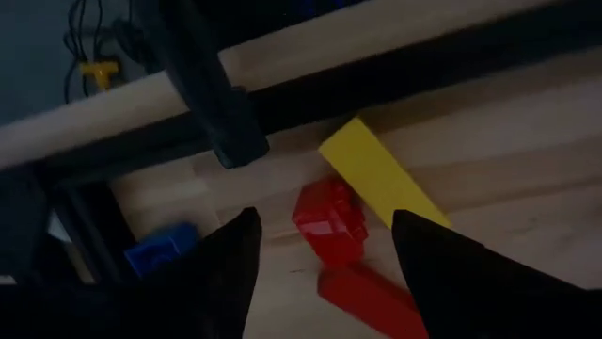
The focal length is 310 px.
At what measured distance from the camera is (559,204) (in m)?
0.147

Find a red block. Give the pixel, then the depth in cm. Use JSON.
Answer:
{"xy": [329, 221], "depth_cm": 14.0}

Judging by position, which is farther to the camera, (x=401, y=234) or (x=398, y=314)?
(x=398, y=314)

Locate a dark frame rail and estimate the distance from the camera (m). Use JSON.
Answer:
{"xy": [293, 102], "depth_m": 0.132}

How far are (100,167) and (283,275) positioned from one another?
115mm

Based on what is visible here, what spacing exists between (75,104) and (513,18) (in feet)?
0.696

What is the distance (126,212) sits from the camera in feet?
0.600

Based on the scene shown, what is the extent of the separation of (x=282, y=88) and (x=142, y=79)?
82mm

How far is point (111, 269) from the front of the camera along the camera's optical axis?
0.173 metres

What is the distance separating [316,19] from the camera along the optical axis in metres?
0.136

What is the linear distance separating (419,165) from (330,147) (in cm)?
4.7

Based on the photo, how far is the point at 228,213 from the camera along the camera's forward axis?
0.174 meters

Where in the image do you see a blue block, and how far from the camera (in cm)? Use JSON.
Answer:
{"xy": [161, 249], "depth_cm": 16.4}

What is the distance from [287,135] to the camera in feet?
0.509

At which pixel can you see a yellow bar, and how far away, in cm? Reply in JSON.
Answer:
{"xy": [376, 174], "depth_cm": 14.1}

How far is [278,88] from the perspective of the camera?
0.131 m

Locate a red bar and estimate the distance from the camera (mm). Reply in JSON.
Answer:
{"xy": [367, 297], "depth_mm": 163}

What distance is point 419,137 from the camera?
0.147 m

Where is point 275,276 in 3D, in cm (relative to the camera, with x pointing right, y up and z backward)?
(-1.7, -6.3, -18.3)

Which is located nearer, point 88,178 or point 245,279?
point 245,279

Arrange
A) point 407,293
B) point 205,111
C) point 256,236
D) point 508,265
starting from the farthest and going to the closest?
point 407,293 → point 205,111 → point 256,236 → point 508,265

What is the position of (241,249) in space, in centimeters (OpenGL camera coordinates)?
(-1.6, -2.0, -8.0)
